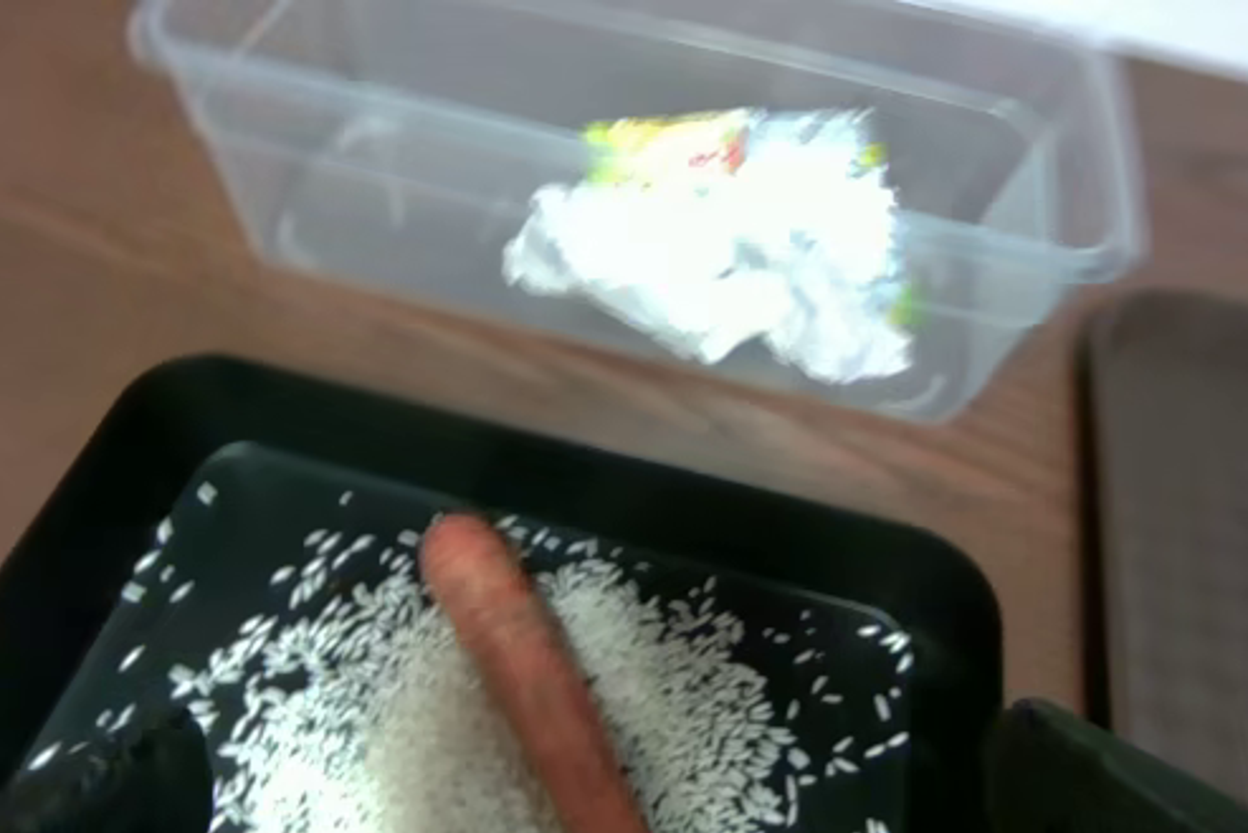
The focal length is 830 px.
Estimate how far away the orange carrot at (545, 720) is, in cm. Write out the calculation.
Physical size ≈ 2.3 cm
Edges: (516, 737), (591, 694)
Apparent size = √((591 − 516)² + (737 − 694)²) = 86 px
Distance = focal length × physical size ÷ apparent size = 830 × 2.3 ÷ 86 = 22.2 cm
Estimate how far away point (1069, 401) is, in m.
0.330
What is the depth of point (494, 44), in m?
0.354
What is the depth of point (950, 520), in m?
0.296
